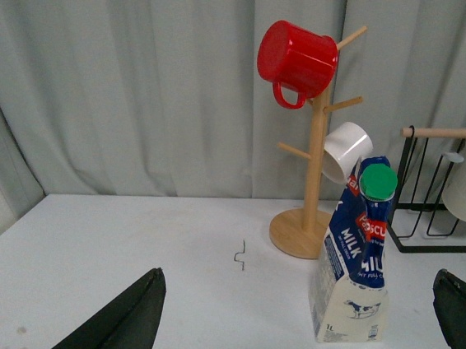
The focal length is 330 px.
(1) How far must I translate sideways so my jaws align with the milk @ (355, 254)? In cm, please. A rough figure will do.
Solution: 8 centimetres to the right
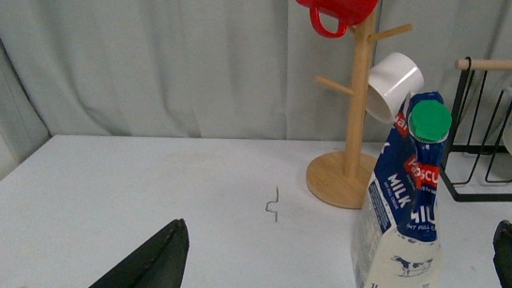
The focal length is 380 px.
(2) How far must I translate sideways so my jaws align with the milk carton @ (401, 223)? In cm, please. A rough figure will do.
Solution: 8 centimetres to the right
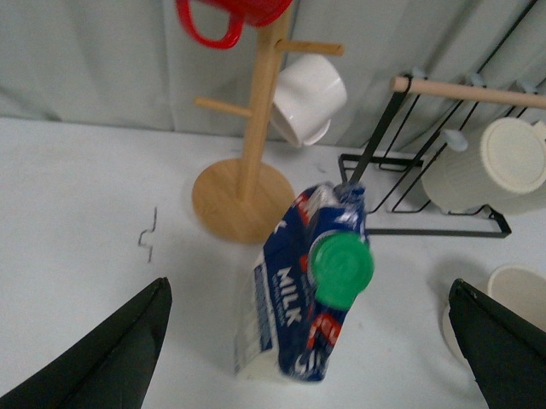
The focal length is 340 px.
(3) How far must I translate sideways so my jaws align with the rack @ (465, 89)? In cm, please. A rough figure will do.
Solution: 18 centimetres to the right
